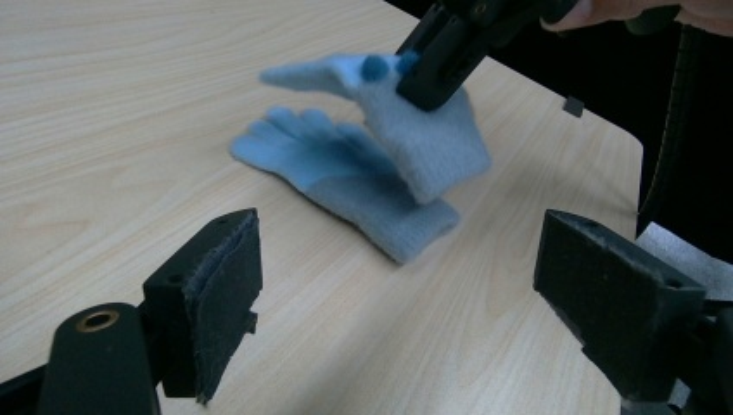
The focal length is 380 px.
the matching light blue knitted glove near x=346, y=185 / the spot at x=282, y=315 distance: 77 mm
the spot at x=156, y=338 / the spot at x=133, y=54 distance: 264 mm
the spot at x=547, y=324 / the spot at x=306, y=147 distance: 164 mm
